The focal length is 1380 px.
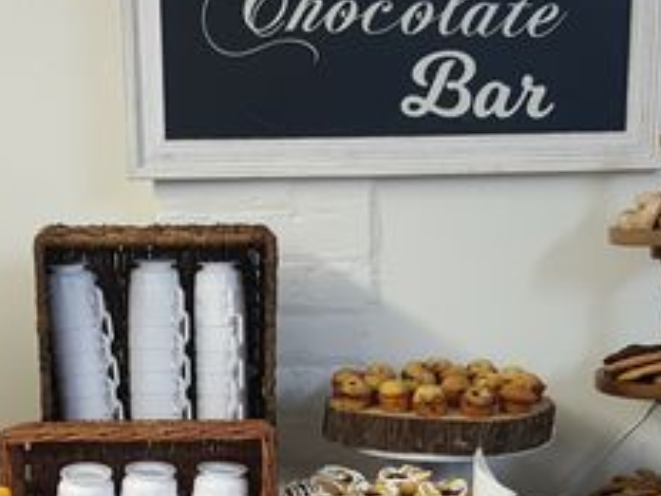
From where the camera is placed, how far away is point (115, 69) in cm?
174

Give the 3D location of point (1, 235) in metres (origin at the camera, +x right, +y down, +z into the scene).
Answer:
(-0.42, -0.02, 1.75)

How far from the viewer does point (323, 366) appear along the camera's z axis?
1774mm

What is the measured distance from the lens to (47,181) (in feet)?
5.73

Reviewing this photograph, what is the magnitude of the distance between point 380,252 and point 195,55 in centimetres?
34

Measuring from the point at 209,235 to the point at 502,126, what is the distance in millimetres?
429

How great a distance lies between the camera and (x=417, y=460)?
1.60m

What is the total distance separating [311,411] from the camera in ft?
5.81

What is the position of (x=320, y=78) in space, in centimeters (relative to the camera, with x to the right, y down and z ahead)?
(-1, -20, 170)

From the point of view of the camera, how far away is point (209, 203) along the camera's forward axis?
173cm

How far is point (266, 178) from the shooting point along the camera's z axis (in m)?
1.71

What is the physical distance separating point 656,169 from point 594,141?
0.31ft

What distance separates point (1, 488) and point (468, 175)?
0.72 meters

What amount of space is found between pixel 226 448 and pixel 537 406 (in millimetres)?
357

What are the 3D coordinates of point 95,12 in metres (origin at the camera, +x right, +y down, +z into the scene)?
(-0.29, -0.29, 1.73)

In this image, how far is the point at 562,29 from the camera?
1.72m

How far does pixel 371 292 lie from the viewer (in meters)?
1.77

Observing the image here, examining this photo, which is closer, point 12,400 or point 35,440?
point 35,440

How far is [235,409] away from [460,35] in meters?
0.54

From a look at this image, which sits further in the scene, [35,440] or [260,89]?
[260,89]
